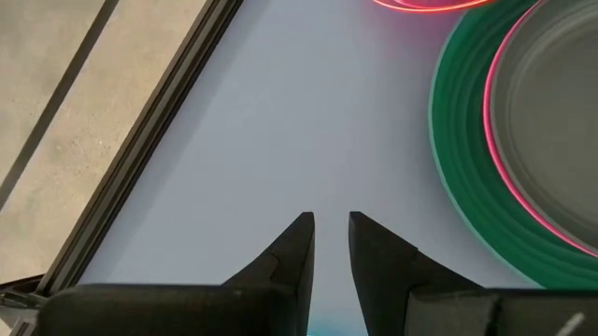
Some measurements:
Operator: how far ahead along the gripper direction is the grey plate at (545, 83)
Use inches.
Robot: 4.2 inches
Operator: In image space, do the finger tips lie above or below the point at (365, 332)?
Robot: Above
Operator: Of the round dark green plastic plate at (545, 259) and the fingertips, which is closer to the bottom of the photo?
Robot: The round dark green plastic plate at (545, 259)
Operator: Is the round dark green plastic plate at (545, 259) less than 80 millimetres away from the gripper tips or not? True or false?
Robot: False
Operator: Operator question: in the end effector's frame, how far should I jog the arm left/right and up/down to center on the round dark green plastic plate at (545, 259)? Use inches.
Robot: 5.6 inches to the right; 2.4 inches down
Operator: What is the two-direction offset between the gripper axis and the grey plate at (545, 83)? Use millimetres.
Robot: 148 millimetres to the right; 42 millimetres up
